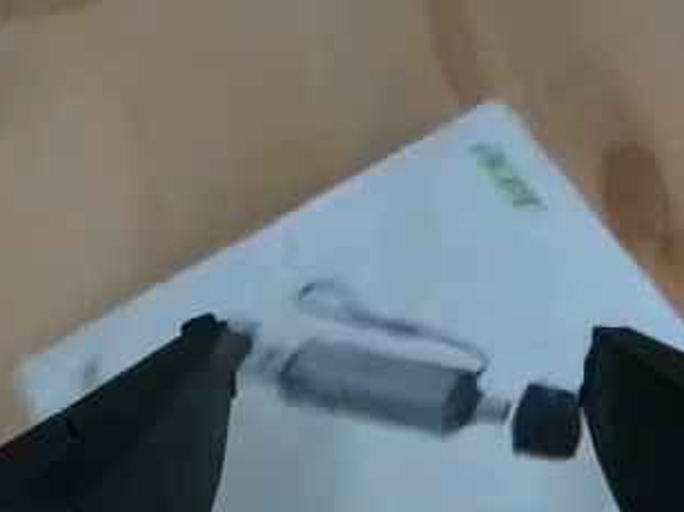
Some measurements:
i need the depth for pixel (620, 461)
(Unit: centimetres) 9.4 cm
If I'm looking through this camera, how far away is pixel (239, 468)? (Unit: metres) 0.132 m
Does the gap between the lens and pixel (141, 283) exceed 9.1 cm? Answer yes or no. yes
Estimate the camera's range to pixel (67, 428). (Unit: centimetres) 7.2 cm
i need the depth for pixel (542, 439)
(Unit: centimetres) 13.0 cm
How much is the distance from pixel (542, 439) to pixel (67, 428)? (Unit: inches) 3.4 in
